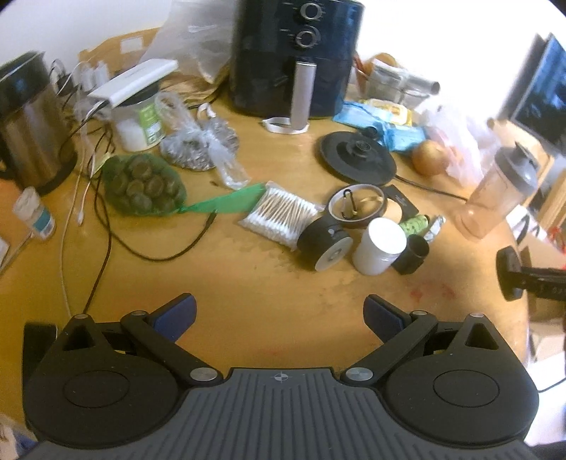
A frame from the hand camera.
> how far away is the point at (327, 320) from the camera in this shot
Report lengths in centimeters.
26.9 cm
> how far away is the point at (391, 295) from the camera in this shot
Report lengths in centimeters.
29.2 cm
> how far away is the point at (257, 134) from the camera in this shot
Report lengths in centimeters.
44.4 cm
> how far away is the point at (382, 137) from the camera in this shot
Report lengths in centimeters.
46.1 cm
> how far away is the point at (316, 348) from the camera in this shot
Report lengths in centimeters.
24.9 cm
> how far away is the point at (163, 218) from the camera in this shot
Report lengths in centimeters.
31.9 cm
